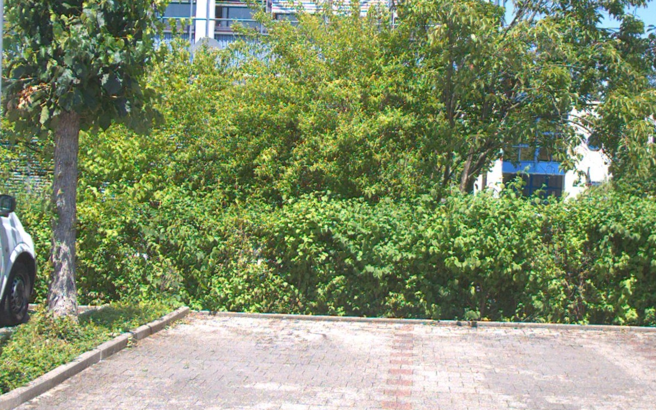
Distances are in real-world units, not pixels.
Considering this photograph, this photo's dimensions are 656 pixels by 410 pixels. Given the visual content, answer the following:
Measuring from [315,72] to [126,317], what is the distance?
13.4ft

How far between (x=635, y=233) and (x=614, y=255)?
1.07ft

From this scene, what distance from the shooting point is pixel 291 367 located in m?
7.56

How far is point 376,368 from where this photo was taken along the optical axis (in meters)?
7.68

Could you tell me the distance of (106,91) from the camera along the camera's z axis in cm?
802

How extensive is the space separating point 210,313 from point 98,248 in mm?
1595

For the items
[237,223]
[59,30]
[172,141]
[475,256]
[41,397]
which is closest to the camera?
[41,397]

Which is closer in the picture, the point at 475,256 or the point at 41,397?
the point at 41,397

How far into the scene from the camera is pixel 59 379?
6.58 metres

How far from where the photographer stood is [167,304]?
10318 mm

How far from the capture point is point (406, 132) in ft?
41.4

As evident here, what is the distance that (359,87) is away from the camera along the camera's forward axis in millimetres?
10759

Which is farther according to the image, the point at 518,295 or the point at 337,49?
the point at 337,49

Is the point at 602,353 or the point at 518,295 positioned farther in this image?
the point at 518,295

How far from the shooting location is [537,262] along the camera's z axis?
10.3 m

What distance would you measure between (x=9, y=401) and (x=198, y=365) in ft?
6.72

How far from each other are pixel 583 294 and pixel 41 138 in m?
6.24

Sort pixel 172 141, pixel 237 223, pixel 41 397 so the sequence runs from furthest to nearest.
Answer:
pixel 172 141, pixel 237 223, pixel 41 397

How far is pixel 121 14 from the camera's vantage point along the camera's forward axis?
7935mm

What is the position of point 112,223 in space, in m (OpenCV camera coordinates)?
(-2.57, 0.21, 10.85)

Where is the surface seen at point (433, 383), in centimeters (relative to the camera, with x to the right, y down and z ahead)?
(83, 133, 709)

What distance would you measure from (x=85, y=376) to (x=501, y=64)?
6.43 metres

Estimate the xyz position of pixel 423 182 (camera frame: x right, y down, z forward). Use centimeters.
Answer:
(122, -28, 1163)
